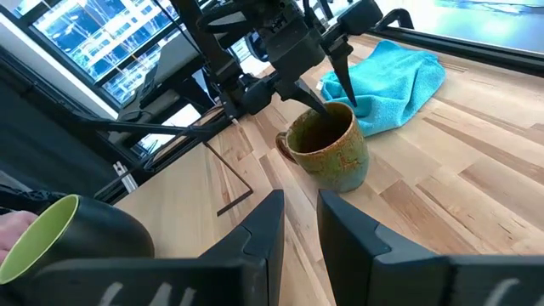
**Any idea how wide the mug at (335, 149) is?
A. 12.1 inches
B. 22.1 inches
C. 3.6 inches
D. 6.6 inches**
C

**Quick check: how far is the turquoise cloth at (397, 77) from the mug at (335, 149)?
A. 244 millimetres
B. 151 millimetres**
A

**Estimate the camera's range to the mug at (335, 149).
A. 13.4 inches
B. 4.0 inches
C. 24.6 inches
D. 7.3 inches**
A

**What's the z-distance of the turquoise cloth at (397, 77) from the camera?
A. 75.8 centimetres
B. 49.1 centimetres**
B

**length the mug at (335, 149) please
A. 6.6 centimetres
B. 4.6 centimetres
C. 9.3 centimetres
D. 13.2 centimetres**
D

